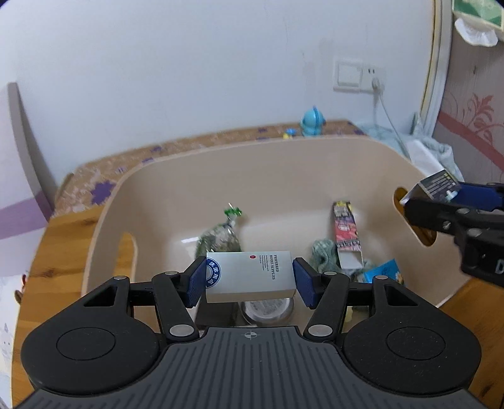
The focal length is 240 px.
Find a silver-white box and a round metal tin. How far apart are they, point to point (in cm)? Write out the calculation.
Silver-white box: at (250, 274), depth ≈ 14.3 cm
Round metal tin: at (268, 310), depth ≈ 19.3 cm
Gap in the image plane ≈ 5.1 cm
Depth gap = 19.3 − 14.3 = 5.0 cm
Distance = √(gap in the image plane² + depth gap²) = √(5.1² + 5.0²) = 7.1 cm
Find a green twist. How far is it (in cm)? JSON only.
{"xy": [220, 239], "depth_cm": 24.6}
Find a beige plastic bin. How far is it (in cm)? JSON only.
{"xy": [220, 170], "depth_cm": 24.7}
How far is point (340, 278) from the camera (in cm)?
9.8
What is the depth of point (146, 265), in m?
0.222
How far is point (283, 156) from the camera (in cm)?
25.3
